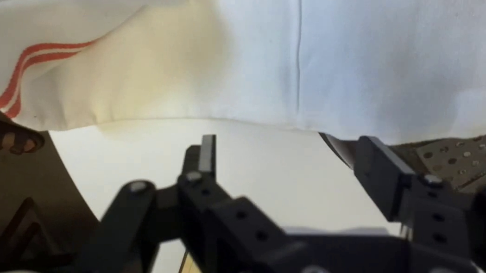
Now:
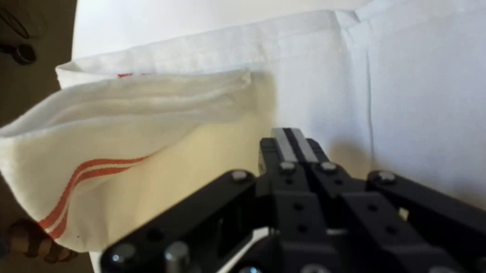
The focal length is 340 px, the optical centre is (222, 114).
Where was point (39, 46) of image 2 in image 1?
out of view
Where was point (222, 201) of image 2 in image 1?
on the gripper
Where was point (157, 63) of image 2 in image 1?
out of view
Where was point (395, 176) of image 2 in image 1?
on the gripper
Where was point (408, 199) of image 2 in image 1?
on the gripper
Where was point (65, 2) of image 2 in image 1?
out of view
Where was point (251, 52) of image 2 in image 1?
out of view
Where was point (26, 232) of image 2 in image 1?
out of view
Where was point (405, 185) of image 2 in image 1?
on the gripper
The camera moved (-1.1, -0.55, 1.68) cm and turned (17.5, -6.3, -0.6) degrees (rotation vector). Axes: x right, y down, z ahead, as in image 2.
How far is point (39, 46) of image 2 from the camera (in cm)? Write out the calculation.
Match in image 1: out of view, so can't triangulate
Depth ≈ 124.4 cm
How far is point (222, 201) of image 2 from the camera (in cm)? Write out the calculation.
Match in image 1: it moves with the camera, so can't triangulate
Depth ≈ 10.8 cm
